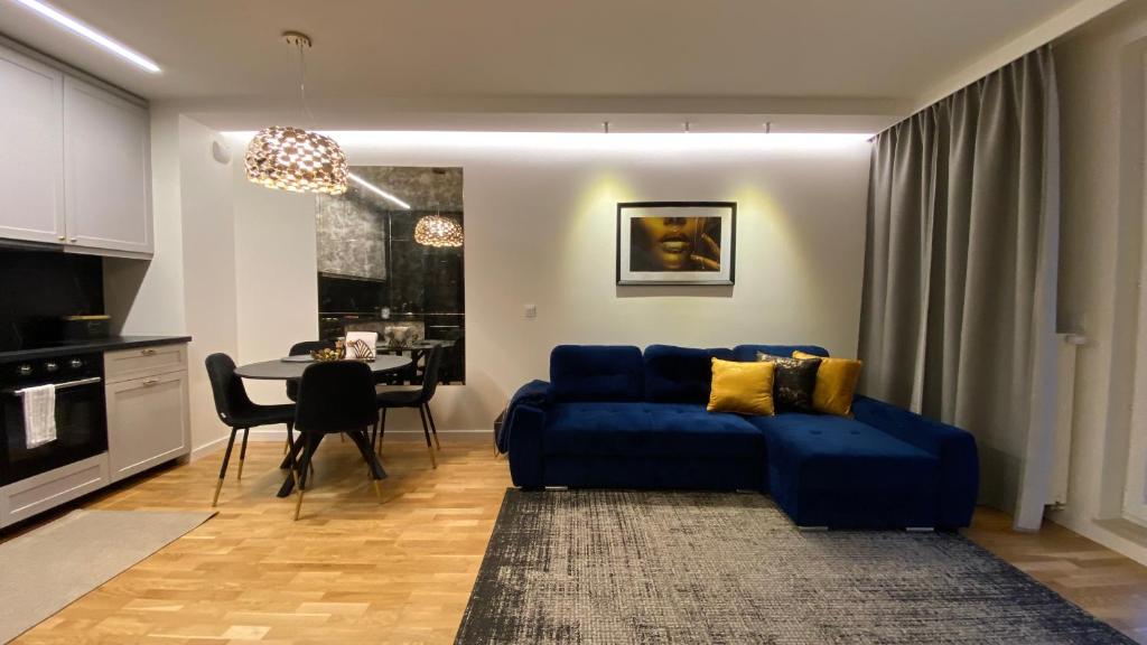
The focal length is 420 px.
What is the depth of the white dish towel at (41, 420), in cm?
233.0
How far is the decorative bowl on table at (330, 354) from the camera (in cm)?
285.2
